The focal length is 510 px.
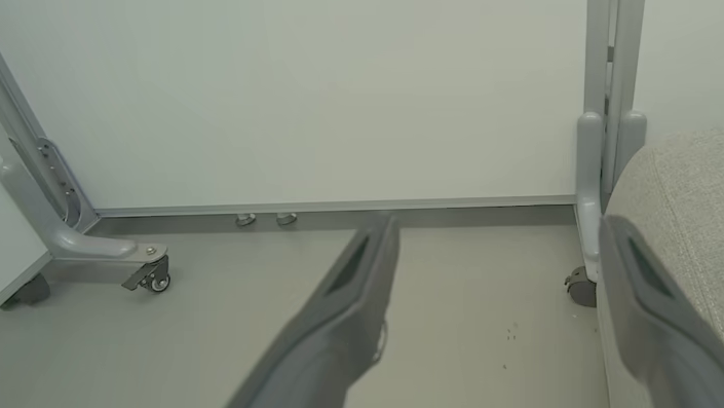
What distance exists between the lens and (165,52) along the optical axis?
2.876 ft

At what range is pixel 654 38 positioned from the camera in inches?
25.67

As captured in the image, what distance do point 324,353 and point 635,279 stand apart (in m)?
0.05

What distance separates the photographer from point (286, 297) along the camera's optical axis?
0.90 meters

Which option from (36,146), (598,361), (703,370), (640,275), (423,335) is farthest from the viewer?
(36,146)

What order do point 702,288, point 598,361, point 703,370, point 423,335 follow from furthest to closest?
point 423,335
point 598,361
point 702,288
point 703,370

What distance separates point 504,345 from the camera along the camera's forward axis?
70.7 centimetres

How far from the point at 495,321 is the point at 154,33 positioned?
69.2 cm

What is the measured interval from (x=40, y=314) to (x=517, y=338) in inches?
32.79

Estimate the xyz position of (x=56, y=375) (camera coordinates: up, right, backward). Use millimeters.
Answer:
(-261, -455, -884)

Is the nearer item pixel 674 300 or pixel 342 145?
pixel 674 300

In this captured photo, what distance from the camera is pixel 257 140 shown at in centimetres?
93.1

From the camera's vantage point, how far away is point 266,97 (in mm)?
877

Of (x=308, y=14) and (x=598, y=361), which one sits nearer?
(x=598, y=361)

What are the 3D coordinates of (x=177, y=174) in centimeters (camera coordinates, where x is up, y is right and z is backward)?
(5.6, -32.9, -101.9)

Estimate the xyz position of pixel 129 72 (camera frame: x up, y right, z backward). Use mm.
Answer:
(216, -371, -915)

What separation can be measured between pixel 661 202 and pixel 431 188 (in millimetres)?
517

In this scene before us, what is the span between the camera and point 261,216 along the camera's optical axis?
3.712 feet

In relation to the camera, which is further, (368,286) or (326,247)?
(326,247)

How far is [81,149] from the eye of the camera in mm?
1037

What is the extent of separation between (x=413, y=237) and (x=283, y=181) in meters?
0.26

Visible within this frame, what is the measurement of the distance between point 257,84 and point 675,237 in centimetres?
68.9

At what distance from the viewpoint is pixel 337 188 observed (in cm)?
95.0
